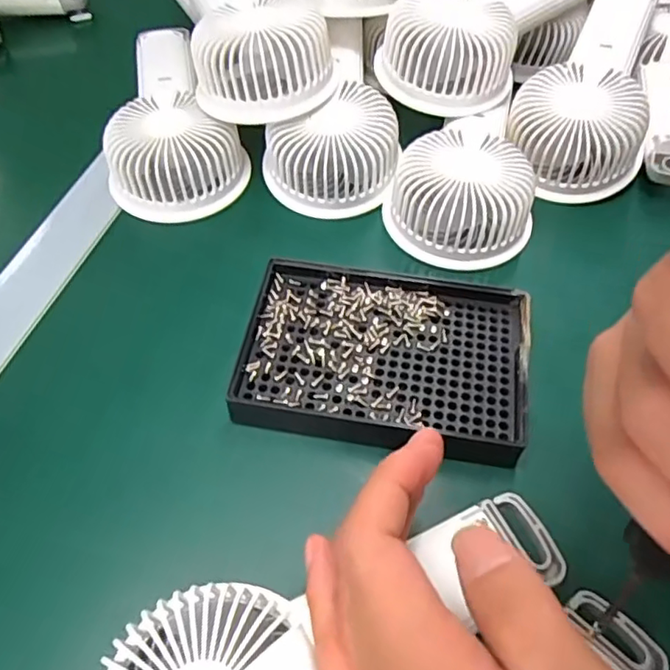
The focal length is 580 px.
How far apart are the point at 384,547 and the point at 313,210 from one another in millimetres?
248

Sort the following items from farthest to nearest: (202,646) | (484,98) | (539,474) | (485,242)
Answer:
(484,98), (485,242), (539,474), (202,646)

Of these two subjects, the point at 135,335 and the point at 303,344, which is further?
the point at 135,335

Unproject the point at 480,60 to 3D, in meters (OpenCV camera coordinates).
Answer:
(0.088, -0.166, 0.351)

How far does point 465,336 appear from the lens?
29.8 cm

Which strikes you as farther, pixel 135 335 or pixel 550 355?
pixel 135 335

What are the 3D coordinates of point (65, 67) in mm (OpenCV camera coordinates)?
(-240, -238, 517)

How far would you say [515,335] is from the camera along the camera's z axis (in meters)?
0.30

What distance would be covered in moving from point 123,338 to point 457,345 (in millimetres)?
186

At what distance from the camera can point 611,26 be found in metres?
0.38

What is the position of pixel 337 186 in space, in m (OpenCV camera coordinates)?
(0.002, -0.090, 0.354)

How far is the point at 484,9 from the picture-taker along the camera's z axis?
1.160ft

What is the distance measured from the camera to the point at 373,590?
14.7cm

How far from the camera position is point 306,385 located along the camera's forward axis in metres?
0.28

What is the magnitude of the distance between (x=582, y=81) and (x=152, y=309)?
296 mm

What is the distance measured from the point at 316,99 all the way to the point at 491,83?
112 mm

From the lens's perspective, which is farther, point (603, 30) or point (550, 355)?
point (603, 30)

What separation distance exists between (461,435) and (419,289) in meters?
0.09

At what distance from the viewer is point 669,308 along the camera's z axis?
0.12 metres

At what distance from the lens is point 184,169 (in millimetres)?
351

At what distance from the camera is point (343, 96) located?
0.36m

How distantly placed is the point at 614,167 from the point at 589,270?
0.07 m

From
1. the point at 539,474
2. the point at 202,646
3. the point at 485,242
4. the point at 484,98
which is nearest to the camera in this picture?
the point at 202,646
